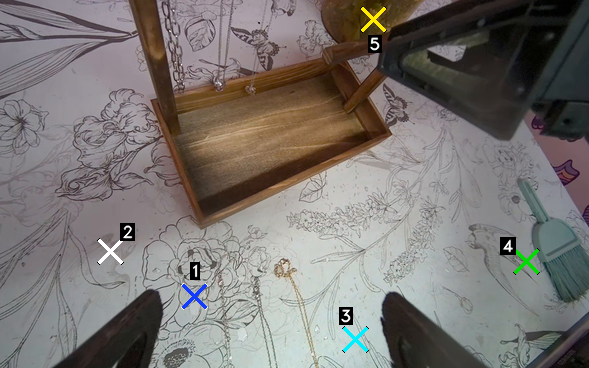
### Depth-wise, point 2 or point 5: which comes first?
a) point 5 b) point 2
b)

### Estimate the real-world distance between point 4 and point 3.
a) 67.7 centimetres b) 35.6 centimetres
b)

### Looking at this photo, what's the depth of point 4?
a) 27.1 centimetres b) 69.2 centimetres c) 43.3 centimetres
c)

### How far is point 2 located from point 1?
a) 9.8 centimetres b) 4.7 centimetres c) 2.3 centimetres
a)

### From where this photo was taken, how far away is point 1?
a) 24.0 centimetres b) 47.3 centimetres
a)

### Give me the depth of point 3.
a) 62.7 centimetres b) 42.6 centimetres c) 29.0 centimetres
c)

